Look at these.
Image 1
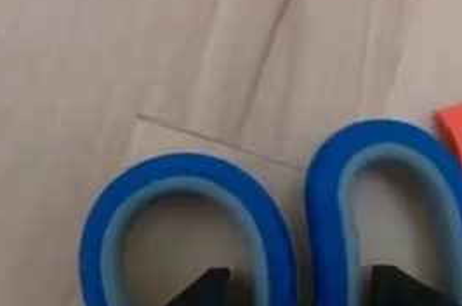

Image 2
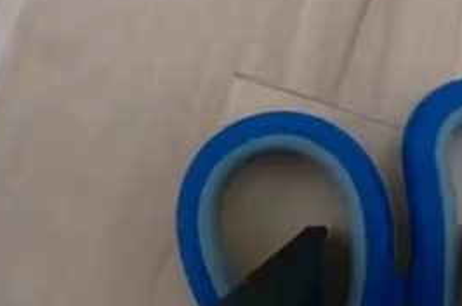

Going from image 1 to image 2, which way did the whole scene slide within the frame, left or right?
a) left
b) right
b
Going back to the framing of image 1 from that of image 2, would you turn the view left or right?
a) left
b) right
b
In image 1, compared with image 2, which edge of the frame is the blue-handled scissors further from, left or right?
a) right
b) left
a
